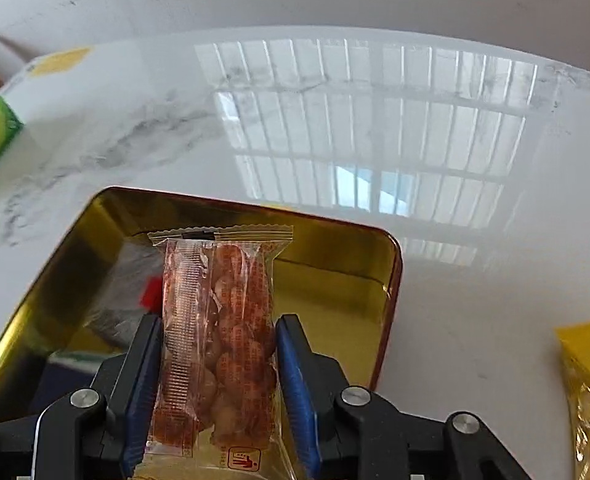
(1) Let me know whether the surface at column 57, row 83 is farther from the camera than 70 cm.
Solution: No.
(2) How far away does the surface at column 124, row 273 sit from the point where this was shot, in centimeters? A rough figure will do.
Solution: About 19 cm.
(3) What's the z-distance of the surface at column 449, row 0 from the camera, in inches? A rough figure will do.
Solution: Close to 29 in.
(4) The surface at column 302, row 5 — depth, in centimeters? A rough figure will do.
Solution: Maybe 86 cm.
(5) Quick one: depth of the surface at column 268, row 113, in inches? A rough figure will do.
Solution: The camera is 12 in from the surface at column 268, row 113.
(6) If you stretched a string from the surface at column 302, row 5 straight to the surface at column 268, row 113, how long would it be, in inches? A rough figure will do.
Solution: About 29 in.
